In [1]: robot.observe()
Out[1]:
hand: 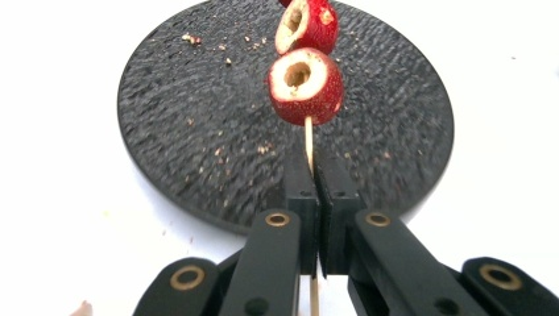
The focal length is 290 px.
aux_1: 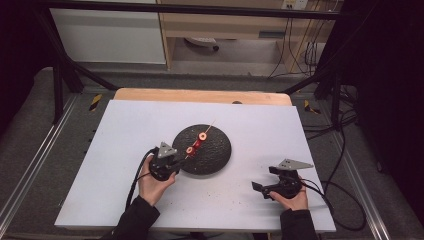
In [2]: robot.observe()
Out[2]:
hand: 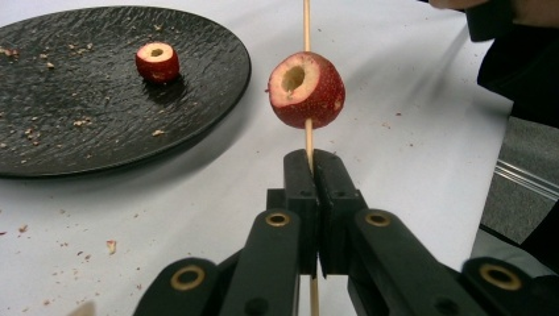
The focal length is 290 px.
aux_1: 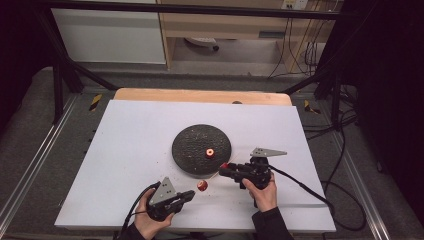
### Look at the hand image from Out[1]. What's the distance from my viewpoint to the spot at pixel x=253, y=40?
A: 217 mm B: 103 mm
A

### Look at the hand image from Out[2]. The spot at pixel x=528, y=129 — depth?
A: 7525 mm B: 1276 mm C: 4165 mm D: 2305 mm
B

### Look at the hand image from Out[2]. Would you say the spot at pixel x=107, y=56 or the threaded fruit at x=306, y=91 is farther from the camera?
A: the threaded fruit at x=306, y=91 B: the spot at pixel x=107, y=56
B

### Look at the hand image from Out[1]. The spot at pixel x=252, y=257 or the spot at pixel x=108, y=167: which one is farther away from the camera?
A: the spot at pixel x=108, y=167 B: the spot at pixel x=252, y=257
A

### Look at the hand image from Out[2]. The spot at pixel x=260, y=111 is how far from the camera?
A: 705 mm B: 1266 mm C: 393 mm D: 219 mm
D

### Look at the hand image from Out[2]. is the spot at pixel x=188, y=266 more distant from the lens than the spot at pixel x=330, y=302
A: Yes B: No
B

